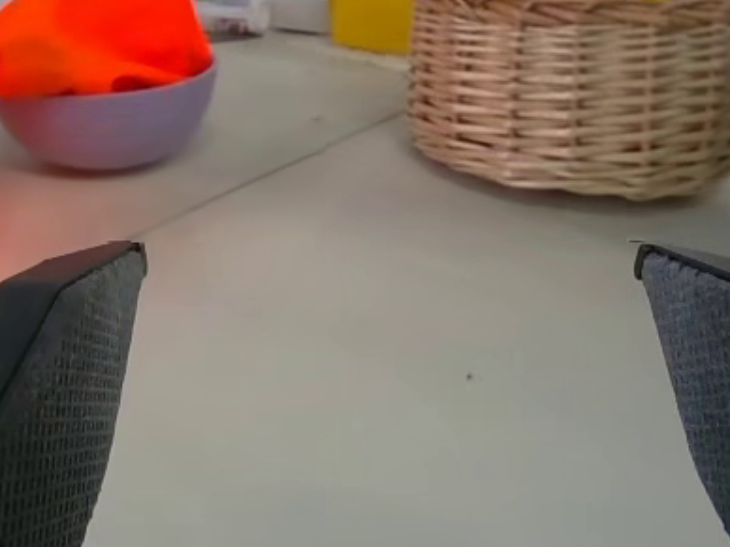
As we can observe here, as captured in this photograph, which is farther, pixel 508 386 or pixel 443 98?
pixel 443 98

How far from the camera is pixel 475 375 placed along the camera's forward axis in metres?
0.267

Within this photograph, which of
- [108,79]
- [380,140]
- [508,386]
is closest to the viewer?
[508,386]

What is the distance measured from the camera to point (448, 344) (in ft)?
0.927

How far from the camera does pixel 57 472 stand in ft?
0.239

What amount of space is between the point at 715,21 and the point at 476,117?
121 mm

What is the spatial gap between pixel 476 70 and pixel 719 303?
312 millimetres

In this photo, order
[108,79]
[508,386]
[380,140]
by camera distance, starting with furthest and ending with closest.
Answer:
[380,140] → [108,79] → [508,386]

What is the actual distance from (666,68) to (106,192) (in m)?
0.292

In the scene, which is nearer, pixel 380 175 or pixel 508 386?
pixel 508 386

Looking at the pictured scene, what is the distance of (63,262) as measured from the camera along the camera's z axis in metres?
0.084

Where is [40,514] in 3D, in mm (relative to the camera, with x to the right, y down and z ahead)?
(-30, 23, 69)

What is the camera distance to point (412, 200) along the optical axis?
1.304ft

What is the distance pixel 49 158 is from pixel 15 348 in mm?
370

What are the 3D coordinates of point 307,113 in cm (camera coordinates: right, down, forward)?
(-4.1, -11.4, 52.1)

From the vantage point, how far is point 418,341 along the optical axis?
283 mm

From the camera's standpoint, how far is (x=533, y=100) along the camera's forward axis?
369 millimetres

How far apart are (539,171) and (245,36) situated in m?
0.445

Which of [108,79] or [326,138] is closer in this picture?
[108,79]

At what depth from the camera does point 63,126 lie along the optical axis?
37.7cm

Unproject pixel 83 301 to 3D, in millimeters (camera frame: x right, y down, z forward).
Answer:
(-30, 3, 79)

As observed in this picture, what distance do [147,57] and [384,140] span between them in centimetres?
16.0

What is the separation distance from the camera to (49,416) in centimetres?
7.1
